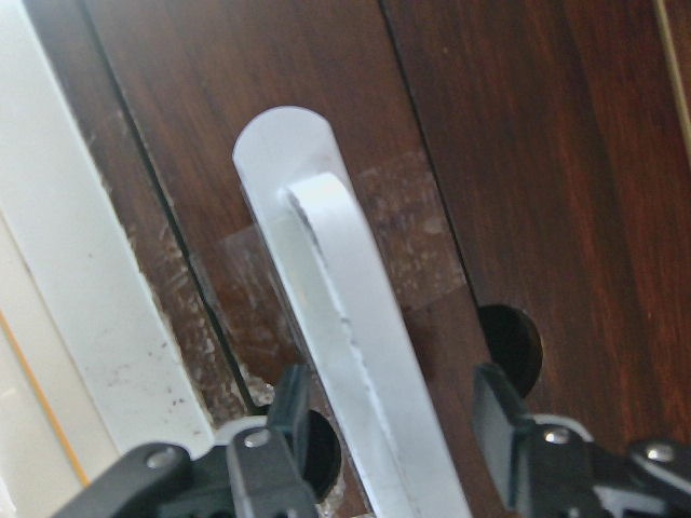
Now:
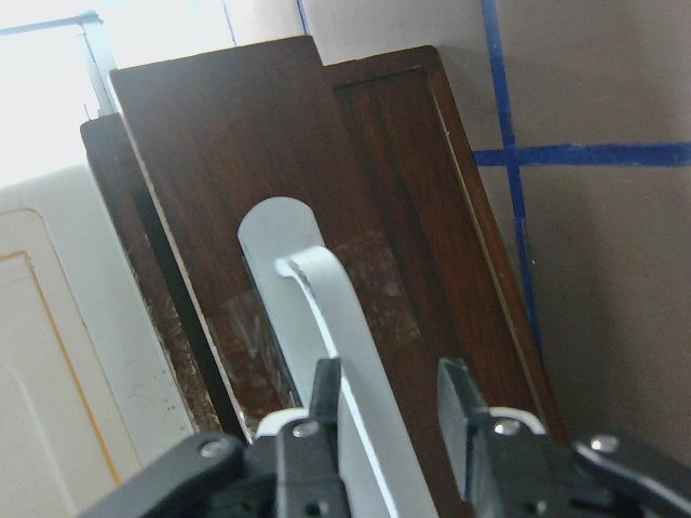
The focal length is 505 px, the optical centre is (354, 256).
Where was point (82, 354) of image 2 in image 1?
[27, 316]
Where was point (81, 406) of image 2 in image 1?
[33, 398]
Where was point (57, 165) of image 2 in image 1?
out of view
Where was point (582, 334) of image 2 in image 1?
out of view
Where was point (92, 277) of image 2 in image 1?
[33, 188]
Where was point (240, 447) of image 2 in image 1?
on the gripper
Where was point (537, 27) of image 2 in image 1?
out of view
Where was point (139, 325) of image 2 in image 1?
[119, 269]
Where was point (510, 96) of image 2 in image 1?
out of view
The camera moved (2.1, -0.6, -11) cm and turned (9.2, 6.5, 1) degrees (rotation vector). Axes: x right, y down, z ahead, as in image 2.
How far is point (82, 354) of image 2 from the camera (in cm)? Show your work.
Same point in image 1: (27, 316)
Lens distortion: small
Without the rotation = (27, 316) rotated by (-9.2, -6.5, -1) degrees = (-73, 417)
Parallax in x = -73 - 82 = -155 px
Pixels from centre = -73 - 354 = -427 px
Depth = (focal length * move right - pixels from centre * move ahead) / parallax = (505 * 2.1 - (-427) * (-11)) / (-155) = (1060.5 - 4697) / (-155) = -3636.5 / (-155) = 23.5 cm
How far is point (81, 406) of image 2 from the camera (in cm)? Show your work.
Same point in image 1: (33, 398)
Lens distortion: small
Without the rotation = (33, 398) rotated by (-9.2, -6.5, -1) degrees = (-76, 515)
Parallax in x = -76 - 81 = -157 px
Pixels from centre = -76 - 354 = -430 px
Depth = (focal length * move right - pixels from centre * move ahead) / parallax = (505 * 2.1 - (-430) * (-11)) / (-157) = (1060.5 - 4730) / (-157) = -3669.5 / (-157) = 23.4 cm
